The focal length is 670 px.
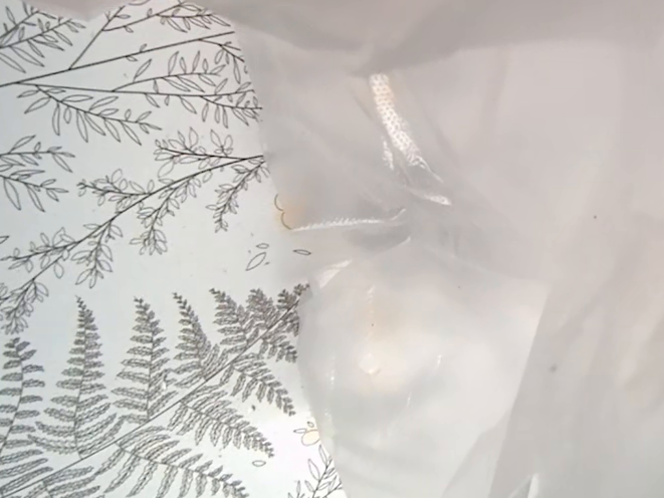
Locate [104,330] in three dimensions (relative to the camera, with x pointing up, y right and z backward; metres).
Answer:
(-0.027, -0.077, -0.286)

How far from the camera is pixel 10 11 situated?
257 mm

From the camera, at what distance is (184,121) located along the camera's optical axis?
276mm

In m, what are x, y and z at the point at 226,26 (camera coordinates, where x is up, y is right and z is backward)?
(0.078, -0.036, -0.271)

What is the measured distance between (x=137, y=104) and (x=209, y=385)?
0.346ft

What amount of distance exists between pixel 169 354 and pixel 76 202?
6.3cm

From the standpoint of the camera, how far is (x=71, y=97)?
0.874 ft

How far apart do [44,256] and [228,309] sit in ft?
0.21

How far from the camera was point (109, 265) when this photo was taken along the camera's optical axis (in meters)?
0.28

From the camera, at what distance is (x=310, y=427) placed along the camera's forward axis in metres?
0.31

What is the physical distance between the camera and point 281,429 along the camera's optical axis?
1.019ft

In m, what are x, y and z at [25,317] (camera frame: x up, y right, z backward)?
(-0.021, -0.100, -0.279)

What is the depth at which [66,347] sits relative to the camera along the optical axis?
11.20 inches

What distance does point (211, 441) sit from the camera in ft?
1.00

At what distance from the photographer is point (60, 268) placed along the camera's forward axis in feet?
0.91
